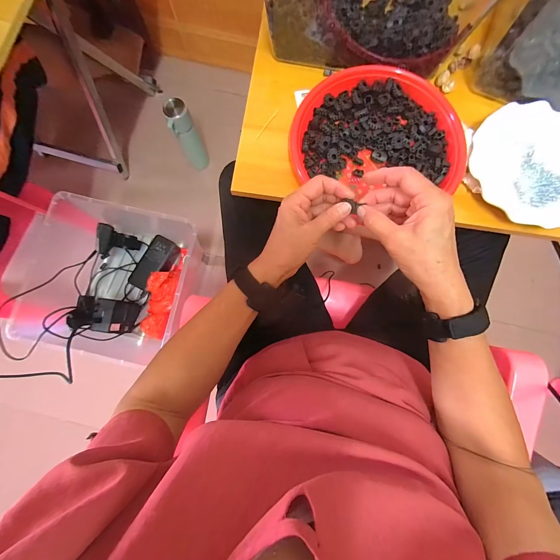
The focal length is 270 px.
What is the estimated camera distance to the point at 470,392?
269 mm

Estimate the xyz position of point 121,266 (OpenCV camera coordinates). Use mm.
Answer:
(-400, -33, 670)

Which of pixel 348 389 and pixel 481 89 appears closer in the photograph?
pixel 348 389

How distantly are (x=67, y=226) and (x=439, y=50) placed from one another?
782 mm

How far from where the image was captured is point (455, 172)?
1.228 ft

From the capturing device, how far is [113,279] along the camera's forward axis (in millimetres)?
665

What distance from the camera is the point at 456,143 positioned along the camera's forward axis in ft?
1.243

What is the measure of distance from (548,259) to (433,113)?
0.877m

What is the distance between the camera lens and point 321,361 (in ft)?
1.139

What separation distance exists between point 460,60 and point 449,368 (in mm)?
474

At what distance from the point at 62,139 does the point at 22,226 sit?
57.1 cm

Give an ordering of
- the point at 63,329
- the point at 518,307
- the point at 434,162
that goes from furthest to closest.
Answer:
1. the point at 518,307
2. the point at 63,329
3. the point at 434,162

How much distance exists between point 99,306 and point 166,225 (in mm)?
240

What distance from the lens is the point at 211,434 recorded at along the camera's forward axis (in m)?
0.224

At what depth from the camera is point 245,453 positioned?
0.716 feet

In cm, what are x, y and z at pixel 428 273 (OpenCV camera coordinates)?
(14.1, -0.6, 25.1)

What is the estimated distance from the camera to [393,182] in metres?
0.272

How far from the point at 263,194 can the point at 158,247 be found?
34.3cm

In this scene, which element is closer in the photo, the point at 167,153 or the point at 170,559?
the point at 170,559

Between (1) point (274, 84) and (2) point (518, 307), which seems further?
(2) point (518, 307)

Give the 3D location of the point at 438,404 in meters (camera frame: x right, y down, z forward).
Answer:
(0.183, 0.144, 0.306)

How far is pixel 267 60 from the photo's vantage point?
0.437m

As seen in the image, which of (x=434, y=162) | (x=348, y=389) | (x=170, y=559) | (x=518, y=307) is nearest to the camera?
(x=170, y=559)
